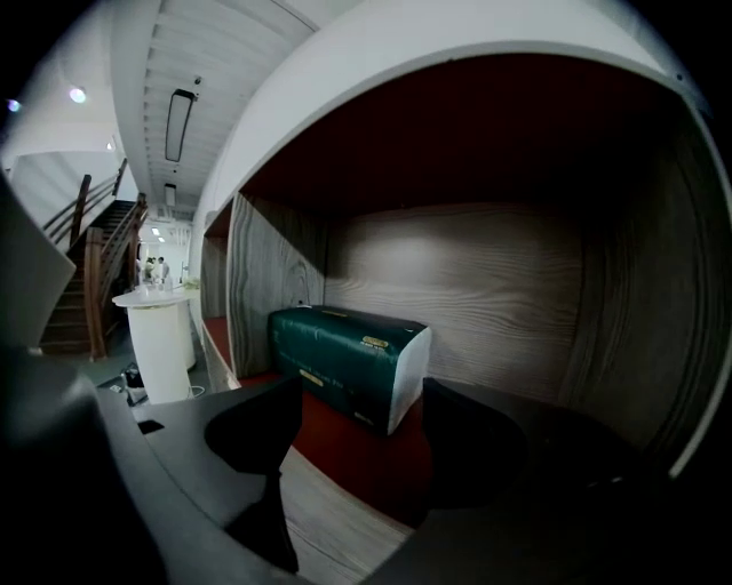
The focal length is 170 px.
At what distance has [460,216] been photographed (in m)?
0.147

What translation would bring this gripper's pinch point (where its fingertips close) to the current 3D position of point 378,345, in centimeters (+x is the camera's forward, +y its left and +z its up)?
(0.5, -1.5, 1.7)

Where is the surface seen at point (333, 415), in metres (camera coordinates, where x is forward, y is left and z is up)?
(0.131, 0.028, -0.108)

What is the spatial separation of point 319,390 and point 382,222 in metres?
0.192

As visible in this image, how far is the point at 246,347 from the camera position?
0.166 metres

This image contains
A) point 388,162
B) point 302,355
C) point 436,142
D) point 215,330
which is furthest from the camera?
point 215,330

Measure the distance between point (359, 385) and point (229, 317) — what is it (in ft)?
0.485

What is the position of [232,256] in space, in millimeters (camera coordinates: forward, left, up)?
(149, 136, 37)

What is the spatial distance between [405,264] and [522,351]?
143mm

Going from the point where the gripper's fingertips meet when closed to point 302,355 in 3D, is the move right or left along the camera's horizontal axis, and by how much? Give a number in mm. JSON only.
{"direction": "left", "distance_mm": 53}

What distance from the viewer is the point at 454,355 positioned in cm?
15.5

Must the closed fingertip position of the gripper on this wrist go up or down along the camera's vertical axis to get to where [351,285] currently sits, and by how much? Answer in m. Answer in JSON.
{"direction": "up", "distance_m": 0.062}

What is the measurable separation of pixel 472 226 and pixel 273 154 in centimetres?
17.6

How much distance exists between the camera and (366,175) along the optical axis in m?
0.123

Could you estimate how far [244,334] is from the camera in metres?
0.164

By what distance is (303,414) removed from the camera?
0.419 ft

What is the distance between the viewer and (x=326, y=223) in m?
0.243

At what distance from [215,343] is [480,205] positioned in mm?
408

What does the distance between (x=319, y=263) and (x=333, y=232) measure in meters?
0.050

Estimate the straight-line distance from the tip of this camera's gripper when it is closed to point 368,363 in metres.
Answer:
0.011

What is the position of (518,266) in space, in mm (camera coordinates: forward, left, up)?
(121, -133, 22)

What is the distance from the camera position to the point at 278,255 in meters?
0.191

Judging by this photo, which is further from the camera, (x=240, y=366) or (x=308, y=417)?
(x=240, y=366)

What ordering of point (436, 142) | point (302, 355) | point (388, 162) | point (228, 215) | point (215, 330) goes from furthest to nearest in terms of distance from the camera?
point (215, 330)
point (228, 215)
point (302, 355)
point (388, 162)
point (436, 142)

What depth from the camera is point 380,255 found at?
201mm

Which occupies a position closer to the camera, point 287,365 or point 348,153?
point 348,153
